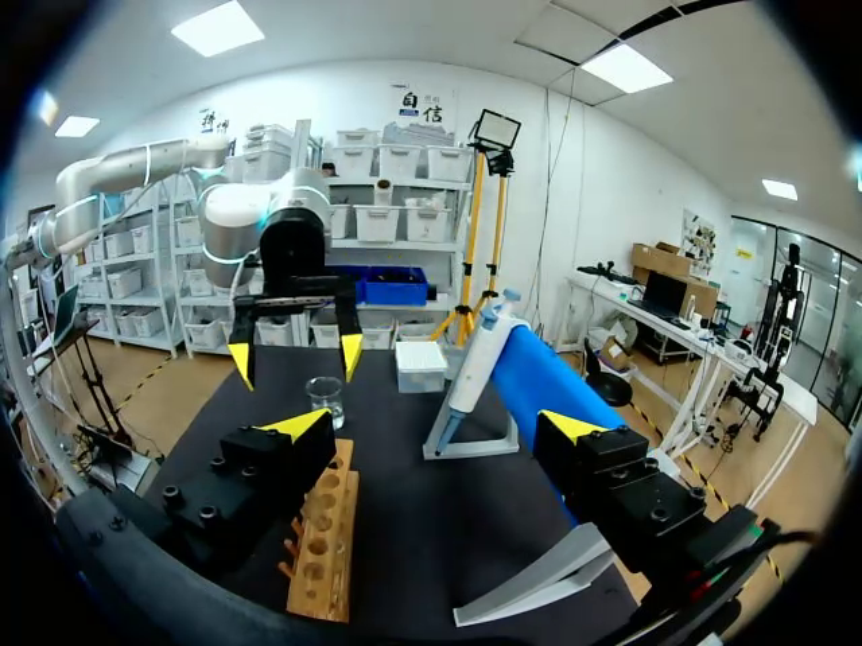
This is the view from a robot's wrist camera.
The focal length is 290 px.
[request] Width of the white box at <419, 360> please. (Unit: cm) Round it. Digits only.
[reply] 11
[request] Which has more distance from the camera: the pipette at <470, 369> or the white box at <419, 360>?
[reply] white box
